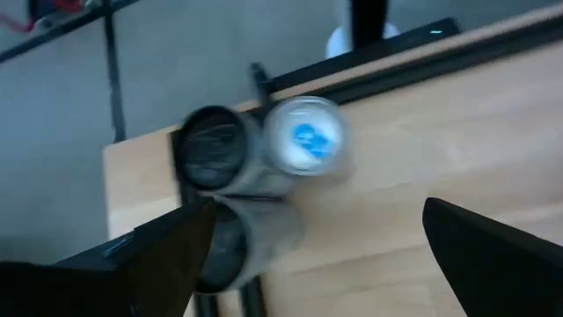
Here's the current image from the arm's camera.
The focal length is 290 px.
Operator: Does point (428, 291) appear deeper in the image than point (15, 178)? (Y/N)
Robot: N
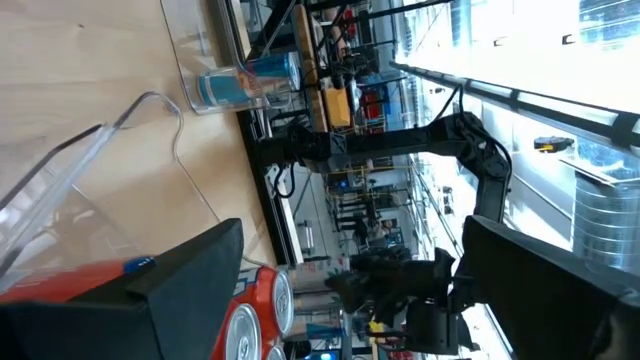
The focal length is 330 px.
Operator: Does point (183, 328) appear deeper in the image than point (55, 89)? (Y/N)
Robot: N
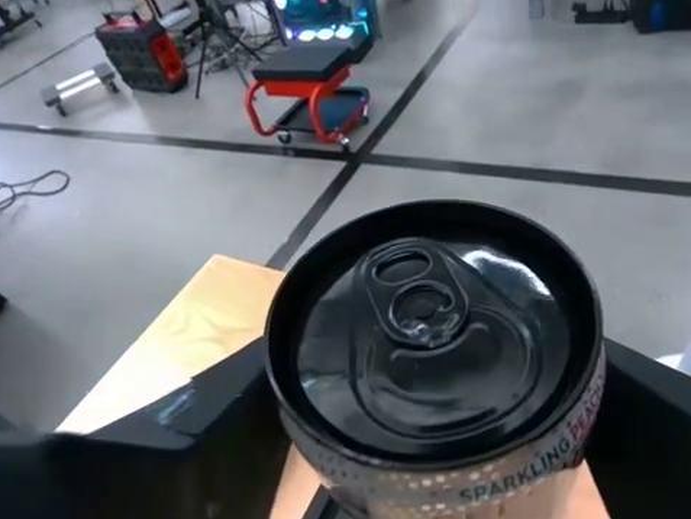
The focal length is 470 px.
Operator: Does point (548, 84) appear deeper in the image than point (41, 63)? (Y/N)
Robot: N
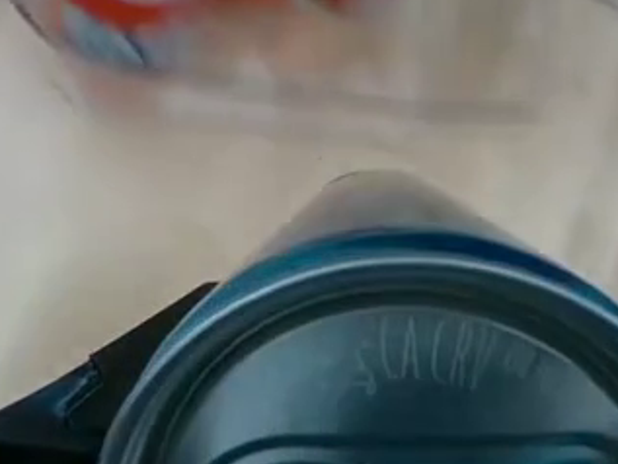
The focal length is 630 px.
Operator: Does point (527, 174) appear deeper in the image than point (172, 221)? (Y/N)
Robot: Y
